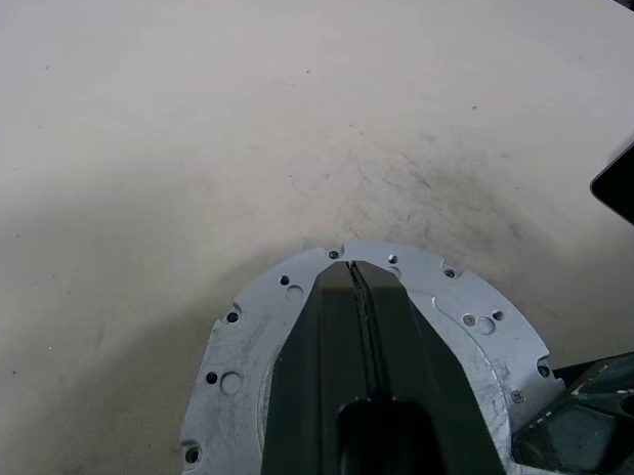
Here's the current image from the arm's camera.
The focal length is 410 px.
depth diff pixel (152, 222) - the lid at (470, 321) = 27 millimetres
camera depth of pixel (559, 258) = 186 millimetres
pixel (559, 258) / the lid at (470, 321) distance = 100 millimetres
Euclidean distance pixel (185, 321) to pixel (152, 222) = 39 millimetres
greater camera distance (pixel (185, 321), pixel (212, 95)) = pixel (212, 95)
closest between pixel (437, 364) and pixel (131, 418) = pixel (437, 364)
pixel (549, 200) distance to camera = 207 millimetres
